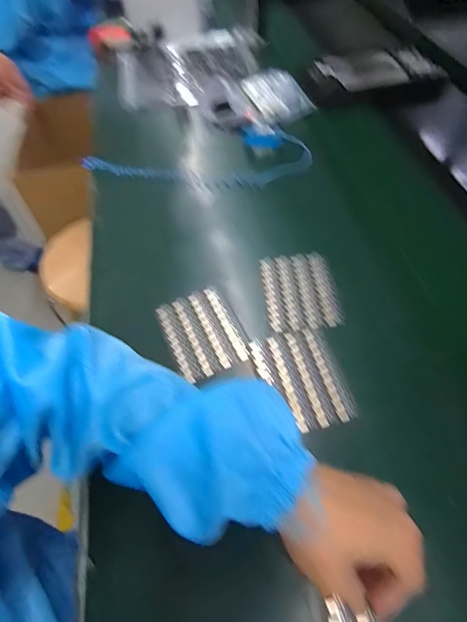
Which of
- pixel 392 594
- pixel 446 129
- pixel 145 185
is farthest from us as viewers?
pixel 446 129

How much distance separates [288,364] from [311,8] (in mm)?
1145

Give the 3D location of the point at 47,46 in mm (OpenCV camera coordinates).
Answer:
(-513, -729, 973)

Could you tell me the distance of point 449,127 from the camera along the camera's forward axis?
2.820 ft

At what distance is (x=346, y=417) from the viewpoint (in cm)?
32.9

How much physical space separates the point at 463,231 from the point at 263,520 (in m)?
0.460

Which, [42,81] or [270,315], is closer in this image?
[270,315]

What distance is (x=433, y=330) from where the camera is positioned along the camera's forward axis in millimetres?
468

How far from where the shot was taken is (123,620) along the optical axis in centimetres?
35.1

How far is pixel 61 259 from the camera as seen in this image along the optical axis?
761 millimetres

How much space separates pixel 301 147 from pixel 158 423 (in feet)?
1.594

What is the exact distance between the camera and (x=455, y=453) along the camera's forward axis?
0.384 m

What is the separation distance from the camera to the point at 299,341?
37.4cm

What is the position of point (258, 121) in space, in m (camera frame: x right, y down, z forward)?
(0.041, -0.304, 0.564)

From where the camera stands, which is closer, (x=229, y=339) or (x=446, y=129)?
(x=229, y=339)

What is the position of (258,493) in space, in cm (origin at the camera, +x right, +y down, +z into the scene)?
(1.5, 11.0, 21.3)

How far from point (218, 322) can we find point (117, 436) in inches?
7.01

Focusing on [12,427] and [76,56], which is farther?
[76,56]

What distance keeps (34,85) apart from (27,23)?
0.460 ft

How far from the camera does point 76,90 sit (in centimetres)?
105.2

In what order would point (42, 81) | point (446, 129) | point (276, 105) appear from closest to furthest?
point (276, 105) < point (446, 129) < point (42, 81)

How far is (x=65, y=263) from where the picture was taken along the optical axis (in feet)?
2.496

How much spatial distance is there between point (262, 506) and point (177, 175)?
0.462 metres
